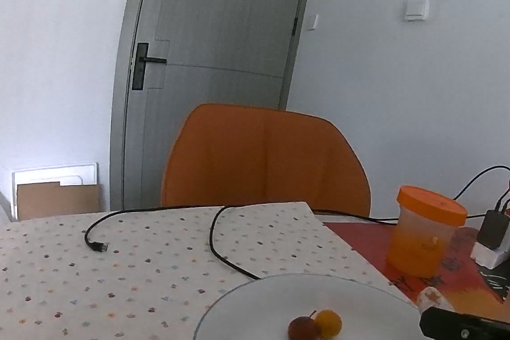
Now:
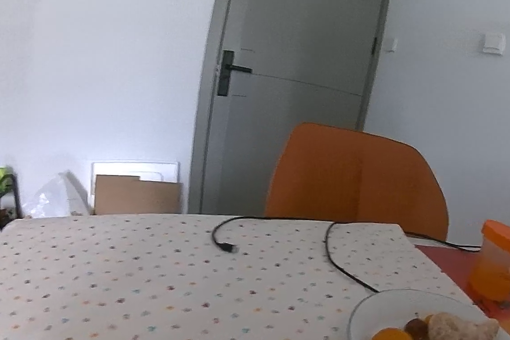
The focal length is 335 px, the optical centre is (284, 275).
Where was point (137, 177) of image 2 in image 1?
[57, 183]
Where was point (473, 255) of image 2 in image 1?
[393, 228]
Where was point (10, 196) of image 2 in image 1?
out of view
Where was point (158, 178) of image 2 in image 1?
[78, 181]
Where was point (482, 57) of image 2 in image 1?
[404, 25]
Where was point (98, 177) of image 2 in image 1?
[19, 187]
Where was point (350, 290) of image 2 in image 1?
[227, 282]
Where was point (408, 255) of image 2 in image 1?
[312, 234]
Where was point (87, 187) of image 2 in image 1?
[10, 198]
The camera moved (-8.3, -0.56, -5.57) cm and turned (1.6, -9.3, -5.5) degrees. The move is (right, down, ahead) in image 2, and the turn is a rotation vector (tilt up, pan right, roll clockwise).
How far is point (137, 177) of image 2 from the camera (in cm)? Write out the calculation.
In image 1: (57, 183)
Lens distortion: too large to triangulate
Depth ≈ 149.7 cm
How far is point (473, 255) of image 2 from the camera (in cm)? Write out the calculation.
In image 1: (393, 228)
Lens distortion: too large to triangulate
Depth ≈ 62.3 cm
